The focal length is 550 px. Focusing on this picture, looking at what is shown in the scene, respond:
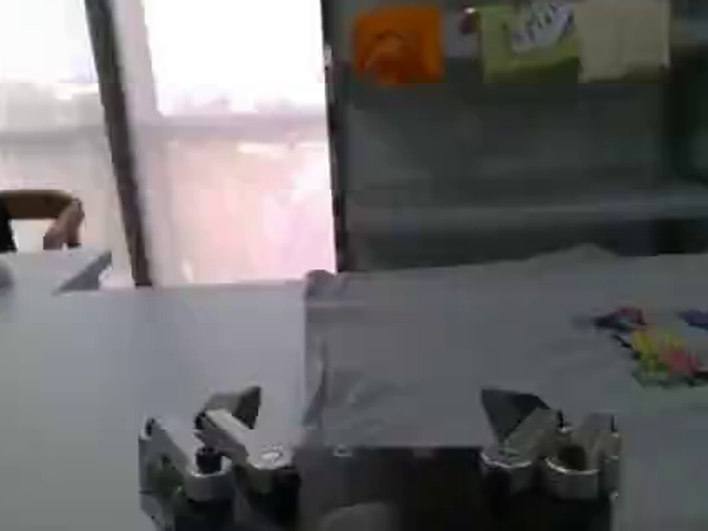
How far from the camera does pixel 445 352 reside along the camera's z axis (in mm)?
480

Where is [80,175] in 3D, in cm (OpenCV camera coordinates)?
(-91.9, -30.2, 181.3)

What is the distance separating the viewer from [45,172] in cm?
181.2

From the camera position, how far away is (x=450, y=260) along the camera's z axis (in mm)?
1612

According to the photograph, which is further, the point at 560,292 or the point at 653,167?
the point at 653,167

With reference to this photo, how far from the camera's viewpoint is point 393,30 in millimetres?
1087

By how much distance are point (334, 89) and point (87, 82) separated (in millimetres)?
839

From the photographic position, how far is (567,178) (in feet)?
4.82

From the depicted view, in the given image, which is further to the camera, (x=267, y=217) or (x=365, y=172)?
(x=267, y=217)

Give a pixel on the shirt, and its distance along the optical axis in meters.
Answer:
(555,367), 0.447 meters

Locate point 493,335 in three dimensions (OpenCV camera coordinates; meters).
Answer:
(0.128, 0.064, 0.507)

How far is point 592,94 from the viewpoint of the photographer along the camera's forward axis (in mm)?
1505

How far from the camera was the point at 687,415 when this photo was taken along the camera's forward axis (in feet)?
1.24

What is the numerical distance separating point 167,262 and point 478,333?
156.7 centimetres

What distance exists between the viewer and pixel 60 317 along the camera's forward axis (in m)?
0.60

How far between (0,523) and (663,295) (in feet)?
1.97

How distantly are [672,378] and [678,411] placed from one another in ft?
0.16

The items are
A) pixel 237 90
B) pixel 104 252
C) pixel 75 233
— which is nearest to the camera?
pixel 104 252
